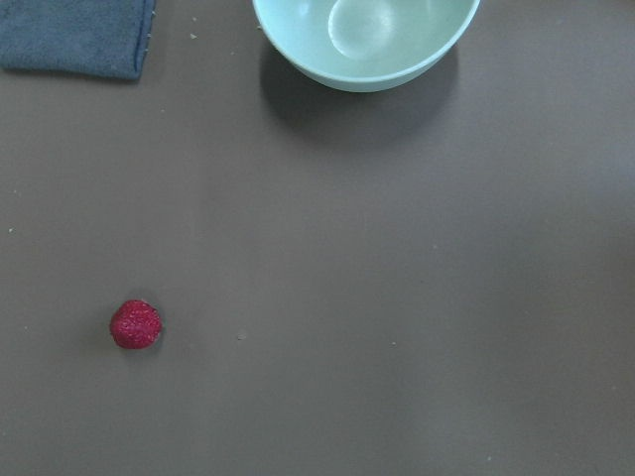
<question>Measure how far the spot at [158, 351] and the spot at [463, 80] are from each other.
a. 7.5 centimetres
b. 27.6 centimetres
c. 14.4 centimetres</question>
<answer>b</answer>
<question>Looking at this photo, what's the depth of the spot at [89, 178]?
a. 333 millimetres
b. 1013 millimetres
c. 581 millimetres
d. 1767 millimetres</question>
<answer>a</answer>
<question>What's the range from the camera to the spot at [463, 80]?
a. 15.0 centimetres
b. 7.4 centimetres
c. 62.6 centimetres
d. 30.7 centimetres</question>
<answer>d</answer>
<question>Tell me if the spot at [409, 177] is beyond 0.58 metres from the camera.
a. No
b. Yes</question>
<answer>a</answer>
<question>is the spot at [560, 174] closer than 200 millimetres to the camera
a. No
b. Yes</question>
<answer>a</answer>
